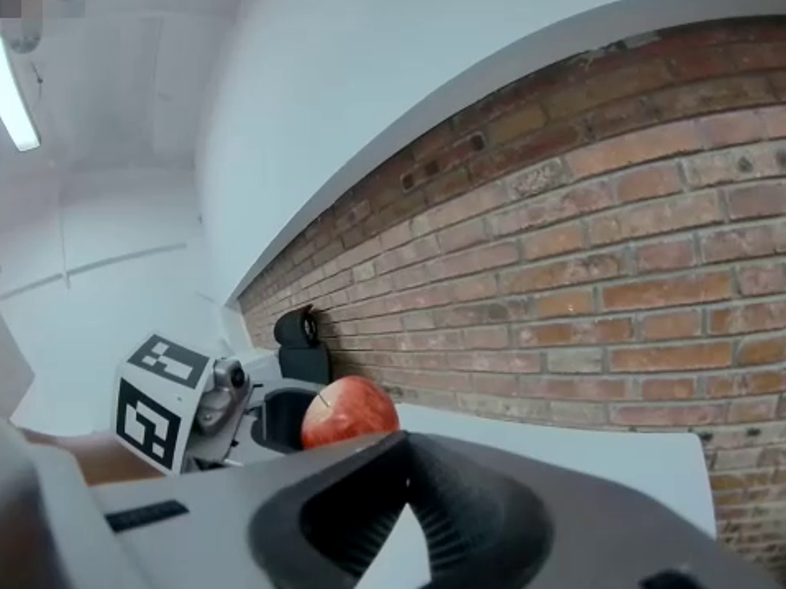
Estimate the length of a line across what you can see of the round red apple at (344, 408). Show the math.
True span ≈ 6.9 cm
Edges: (303, 417), (392, 399)
Apparent span = √((392 - 303)² + (417 - 399)²) = 91 px
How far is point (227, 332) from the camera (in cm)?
193.9
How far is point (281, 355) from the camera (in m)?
1.086
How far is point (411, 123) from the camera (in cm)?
39.5
